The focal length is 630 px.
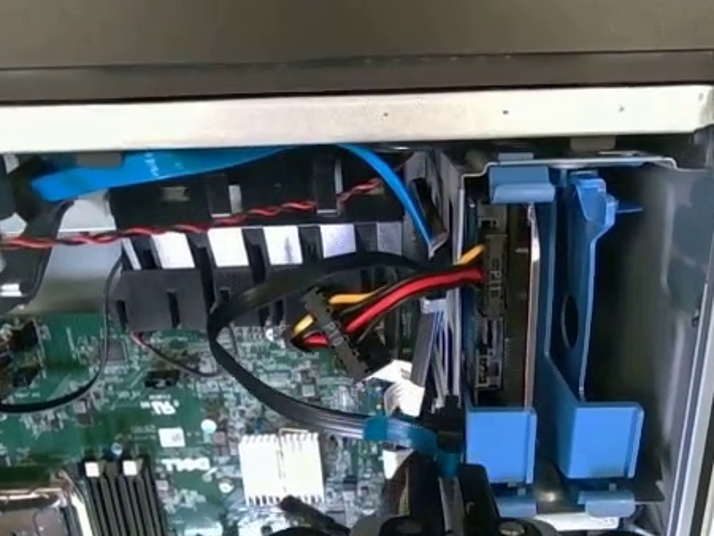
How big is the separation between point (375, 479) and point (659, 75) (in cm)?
27.5

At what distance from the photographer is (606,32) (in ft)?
0.46

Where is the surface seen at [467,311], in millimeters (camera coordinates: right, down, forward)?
(34, 14, 191)

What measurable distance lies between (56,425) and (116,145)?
251 mm

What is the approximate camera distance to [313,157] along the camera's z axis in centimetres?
21.8

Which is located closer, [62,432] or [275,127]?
[275,127]

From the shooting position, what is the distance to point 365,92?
0.15 meters

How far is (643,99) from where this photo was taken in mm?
146

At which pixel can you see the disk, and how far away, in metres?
(500, 302), 0.172 metres

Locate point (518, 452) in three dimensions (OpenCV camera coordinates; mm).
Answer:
(50, 58, 189)

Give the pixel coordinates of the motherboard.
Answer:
(132, 428)

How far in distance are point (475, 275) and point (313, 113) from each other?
0.194ft

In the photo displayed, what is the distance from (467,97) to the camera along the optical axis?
0.15 m

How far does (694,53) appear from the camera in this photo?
14.2cm

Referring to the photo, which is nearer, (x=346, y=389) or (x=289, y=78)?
(x=289, y=78)

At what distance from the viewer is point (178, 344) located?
33.2cm

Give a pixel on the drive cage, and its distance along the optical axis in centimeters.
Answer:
[687,317], 18.4 centimeters

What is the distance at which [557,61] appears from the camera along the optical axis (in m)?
0.14

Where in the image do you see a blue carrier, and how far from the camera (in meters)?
(500, 441), 0.189 meters

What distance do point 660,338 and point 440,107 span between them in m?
0.12

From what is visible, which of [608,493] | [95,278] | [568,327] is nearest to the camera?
[608,493]
